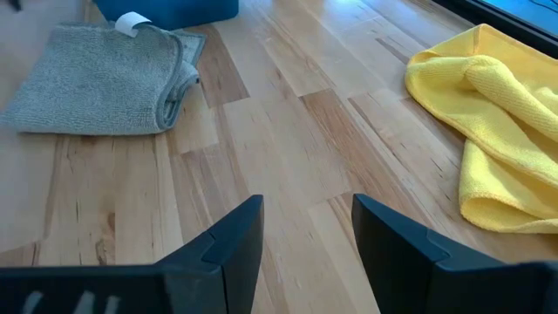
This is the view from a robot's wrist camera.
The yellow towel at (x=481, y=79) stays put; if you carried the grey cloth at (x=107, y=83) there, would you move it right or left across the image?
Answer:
right
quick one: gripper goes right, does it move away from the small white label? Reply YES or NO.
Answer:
YES.
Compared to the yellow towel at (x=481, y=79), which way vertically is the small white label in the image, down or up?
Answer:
up
